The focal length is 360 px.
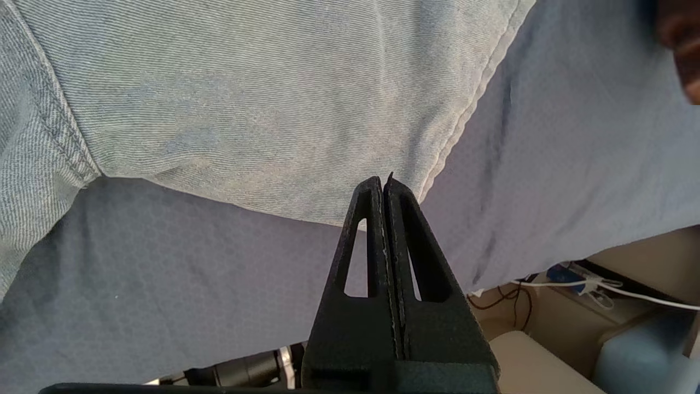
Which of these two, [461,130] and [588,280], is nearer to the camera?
[461,130]

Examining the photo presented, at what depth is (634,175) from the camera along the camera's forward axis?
42.9 centimetres

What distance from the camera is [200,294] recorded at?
0.808 ft

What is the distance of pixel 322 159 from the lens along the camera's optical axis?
0.24 meters

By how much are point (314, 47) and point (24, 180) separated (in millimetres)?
157

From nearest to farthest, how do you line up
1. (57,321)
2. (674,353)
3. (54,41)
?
(54,41), (57,321), (674,353)

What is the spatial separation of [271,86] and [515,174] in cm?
24.1

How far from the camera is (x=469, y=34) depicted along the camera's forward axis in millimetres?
246

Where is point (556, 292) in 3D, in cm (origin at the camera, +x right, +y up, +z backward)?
(72.0, -31.2, -122.4)

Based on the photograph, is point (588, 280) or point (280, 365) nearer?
point (280, 365)

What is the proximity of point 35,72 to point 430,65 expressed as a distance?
0.21 m

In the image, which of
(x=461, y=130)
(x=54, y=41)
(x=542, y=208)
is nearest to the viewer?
(x=54, y=41)

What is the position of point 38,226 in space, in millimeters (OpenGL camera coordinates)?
(-149, -11, -168)

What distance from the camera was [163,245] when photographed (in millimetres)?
222

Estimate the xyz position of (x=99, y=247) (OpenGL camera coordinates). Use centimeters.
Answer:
(-14.6, -2.6, -20.6)

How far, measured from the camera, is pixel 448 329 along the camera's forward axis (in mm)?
76

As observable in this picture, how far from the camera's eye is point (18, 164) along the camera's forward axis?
15.4 centimetres

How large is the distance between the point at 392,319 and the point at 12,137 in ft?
0.60

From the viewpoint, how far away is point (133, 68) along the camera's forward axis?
0.17m

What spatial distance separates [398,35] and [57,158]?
0.655 feet

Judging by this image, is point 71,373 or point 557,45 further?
point 557,45

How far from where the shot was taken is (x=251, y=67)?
0.20 metres

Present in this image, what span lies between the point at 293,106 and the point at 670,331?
4.492 ft
